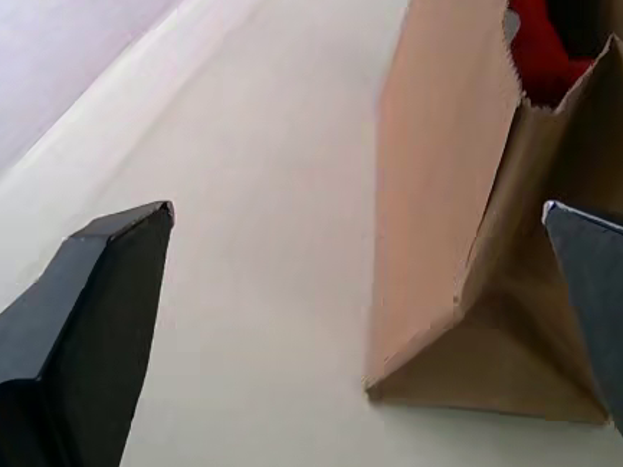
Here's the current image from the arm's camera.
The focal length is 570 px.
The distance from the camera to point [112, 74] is 35 centimeters.
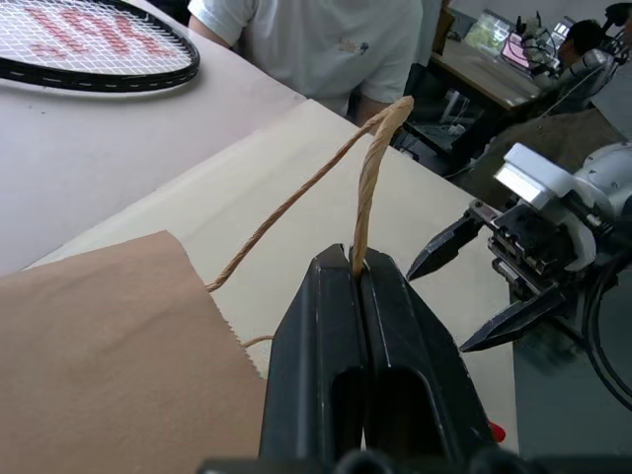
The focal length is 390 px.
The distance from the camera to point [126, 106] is 43 centimeters.
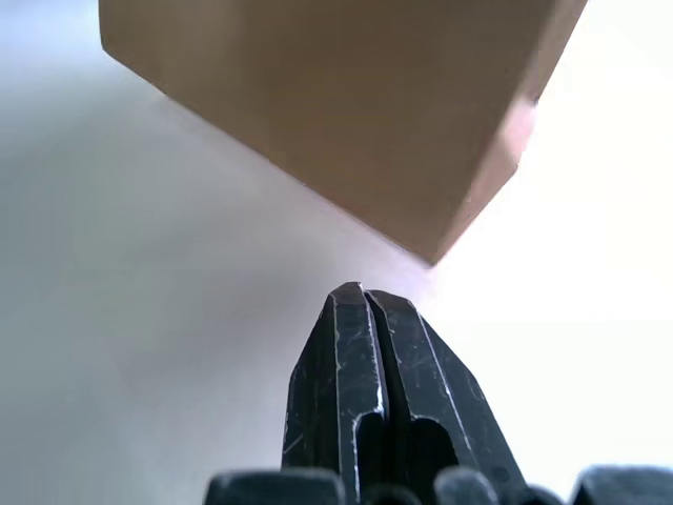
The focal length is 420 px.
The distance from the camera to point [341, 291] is 8 centimeters.
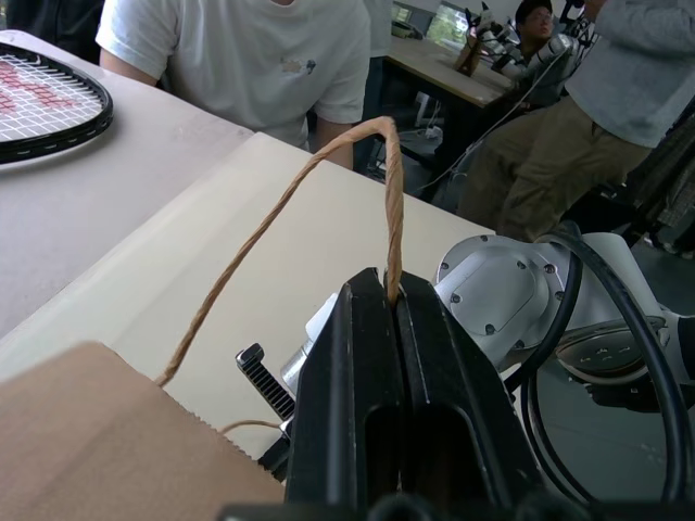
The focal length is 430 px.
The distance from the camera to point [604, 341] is 21 centimeters.
